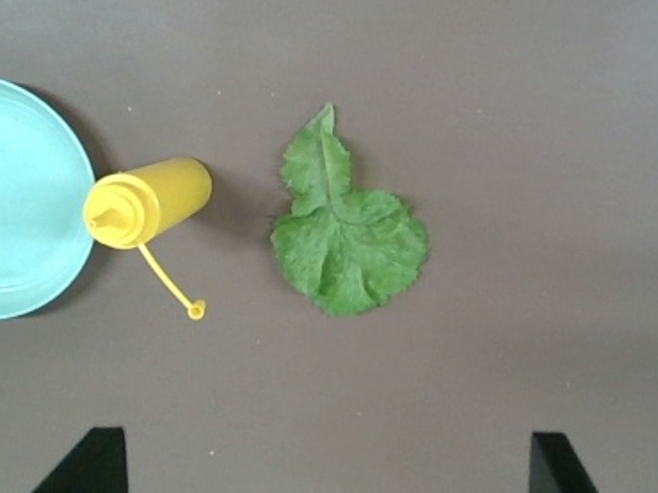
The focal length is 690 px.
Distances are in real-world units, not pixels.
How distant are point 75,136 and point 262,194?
15.1 centimetres

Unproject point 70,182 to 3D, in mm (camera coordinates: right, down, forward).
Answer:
(-208, -52, 568)

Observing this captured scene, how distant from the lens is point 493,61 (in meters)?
0.527

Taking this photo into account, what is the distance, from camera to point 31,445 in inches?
25.09

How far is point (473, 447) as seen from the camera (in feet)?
1.978

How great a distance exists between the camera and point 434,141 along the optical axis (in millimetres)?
546

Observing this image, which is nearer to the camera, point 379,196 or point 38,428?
point 379,196

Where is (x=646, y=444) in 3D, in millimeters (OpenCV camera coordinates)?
(275, 171, 589)

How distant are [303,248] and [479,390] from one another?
0.640ft

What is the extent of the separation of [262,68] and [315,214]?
0.124m

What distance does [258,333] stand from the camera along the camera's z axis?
596 mm

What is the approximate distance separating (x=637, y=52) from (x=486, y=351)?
0.273 metres

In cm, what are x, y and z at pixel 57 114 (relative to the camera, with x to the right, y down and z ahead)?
(-20.9, -10.2, 54.1)

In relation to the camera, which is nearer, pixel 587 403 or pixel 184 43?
pixel 184 43

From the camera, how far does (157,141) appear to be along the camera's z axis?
0.565 meters

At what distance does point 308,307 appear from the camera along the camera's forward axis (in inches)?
23.12

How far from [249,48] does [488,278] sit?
26.9 centimetres

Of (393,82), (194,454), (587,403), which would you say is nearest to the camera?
(393,82)

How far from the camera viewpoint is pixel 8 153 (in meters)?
0.571

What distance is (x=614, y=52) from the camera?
51.7cm

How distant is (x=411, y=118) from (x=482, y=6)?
0.339 feet

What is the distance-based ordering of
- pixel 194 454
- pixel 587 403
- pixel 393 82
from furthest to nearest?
pixel 194 454, pixel 587 403, pixel 393 82
